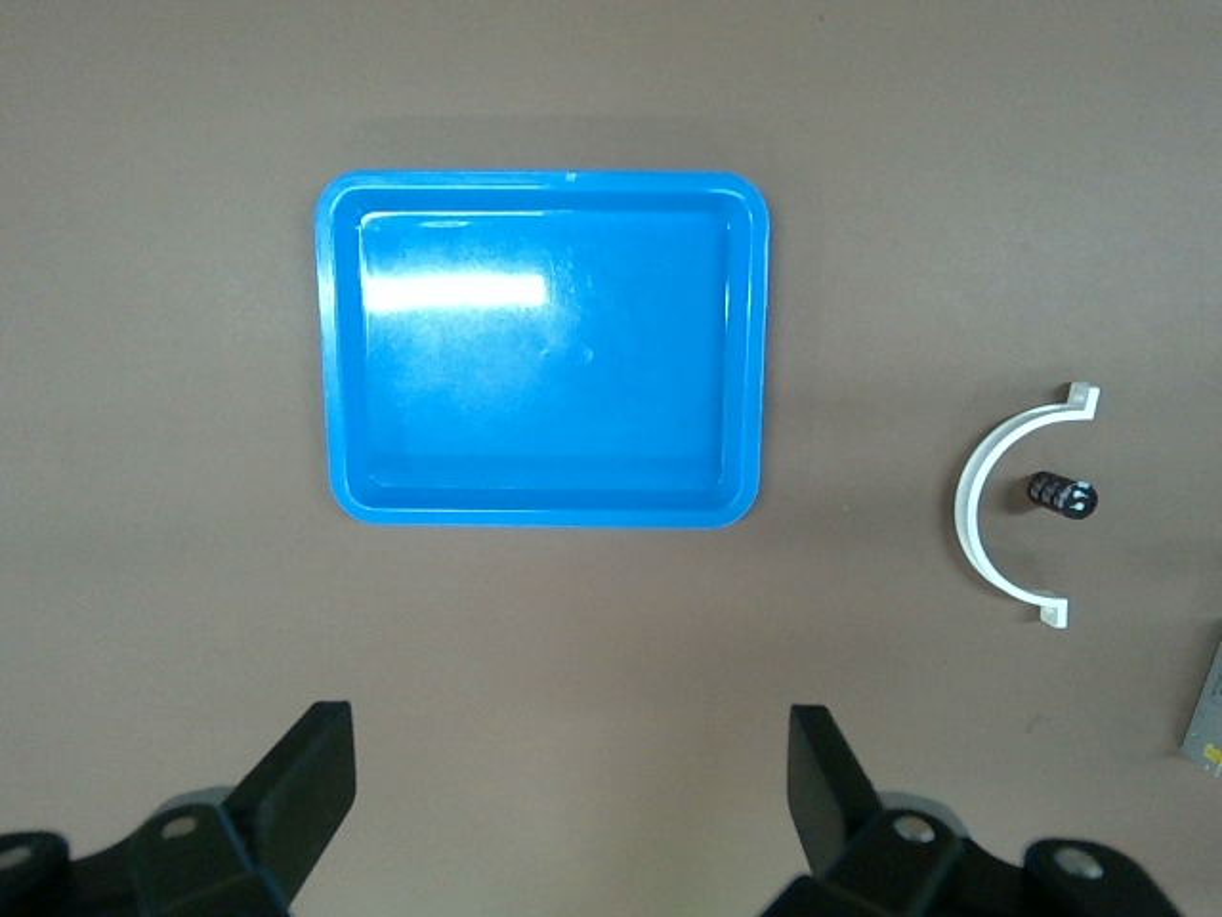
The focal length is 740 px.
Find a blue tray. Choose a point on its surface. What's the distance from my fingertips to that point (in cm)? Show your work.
Where the fingertips would meet: at (570, 746), depth ~ 16.4 cm
Blue tray: at (539, 509), depth ~ 58.3 cm
Forward = object depth - fingertip depth = 58.3 - 16.4 = 41.9 cm
Right of the fingertips ~ -5.1 cm
Down from the fingertips ~ -2.9 cm
Total distance = sqrt(forward**2 + right**2 + down**2) = sqrt(41.9**2 + (-5.1)**2 + (-2.9)**2) = 42.3 cm
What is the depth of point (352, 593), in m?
0.619
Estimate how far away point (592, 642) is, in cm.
62.7
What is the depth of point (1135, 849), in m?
0.663
